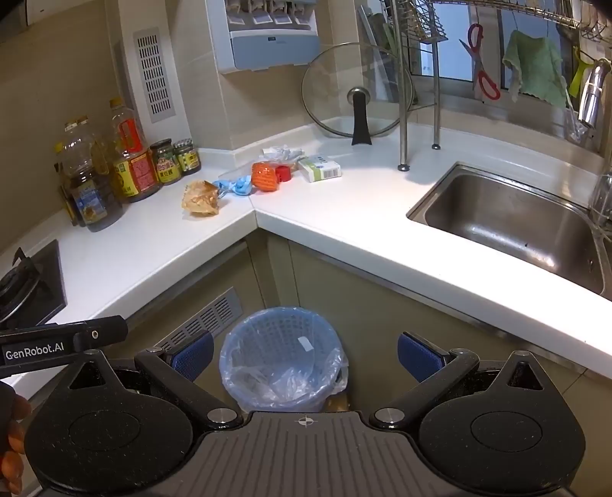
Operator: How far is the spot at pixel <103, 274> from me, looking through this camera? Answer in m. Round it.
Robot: It's roughly 0.42 m from the lens.
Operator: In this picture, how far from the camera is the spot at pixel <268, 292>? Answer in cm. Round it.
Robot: Roughly 66 cm from the viewpoint.
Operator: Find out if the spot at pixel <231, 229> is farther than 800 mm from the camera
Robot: No.
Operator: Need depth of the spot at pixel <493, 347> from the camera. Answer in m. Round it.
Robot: Approximately 0.31 m.
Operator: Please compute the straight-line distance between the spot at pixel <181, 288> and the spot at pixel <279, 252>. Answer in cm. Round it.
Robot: Roughly 21 cm.
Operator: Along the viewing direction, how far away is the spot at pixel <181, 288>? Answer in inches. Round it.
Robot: I'd say 18 in.
